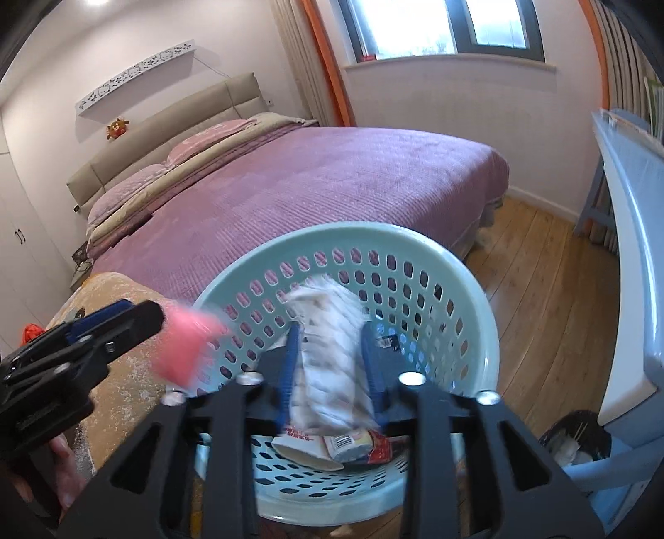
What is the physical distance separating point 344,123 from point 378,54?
727 mm

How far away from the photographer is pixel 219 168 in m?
1.393

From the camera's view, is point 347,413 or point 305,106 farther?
point 305,106

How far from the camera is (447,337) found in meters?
0.204

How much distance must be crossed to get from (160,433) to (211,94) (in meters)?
2.390

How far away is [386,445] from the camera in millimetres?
264

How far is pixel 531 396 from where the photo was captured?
56.5 centimetres

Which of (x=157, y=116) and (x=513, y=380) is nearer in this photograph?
(x=513, y=380)

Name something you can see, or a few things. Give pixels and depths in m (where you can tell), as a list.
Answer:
- pale green perforated basket [353,232]: 0.257 m
- paper cup [307,450]: 0.232 m
- blurred white patterned wrapper [328,353]: 0.105 m
- blue chair [593,469]

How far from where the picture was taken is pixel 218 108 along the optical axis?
1.704m

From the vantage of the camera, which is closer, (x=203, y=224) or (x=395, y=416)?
(x=395, y=416)

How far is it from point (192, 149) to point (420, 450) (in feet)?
5.915

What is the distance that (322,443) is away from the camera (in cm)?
24.9

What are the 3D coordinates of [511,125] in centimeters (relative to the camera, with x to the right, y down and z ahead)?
(103.4, -83.2, 103.0)

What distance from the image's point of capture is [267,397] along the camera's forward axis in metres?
0.071

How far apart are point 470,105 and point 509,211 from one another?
0.695 meters

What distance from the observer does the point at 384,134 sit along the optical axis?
3.383 feet

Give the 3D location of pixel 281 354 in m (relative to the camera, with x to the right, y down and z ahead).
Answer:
(-0.019, 0.032, 0.092)
